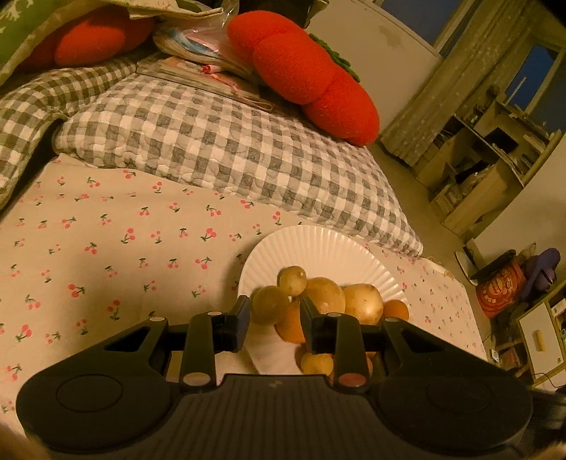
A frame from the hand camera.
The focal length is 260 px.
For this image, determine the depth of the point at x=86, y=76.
11.1 inches
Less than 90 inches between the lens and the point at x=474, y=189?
Yes
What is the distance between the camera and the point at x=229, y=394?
2.1 inches
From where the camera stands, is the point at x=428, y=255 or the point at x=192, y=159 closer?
The point at x=192, y=159
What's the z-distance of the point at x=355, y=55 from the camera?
66.6 inches
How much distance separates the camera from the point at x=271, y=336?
8.2 inches
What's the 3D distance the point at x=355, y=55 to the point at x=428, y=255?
65.5 inches
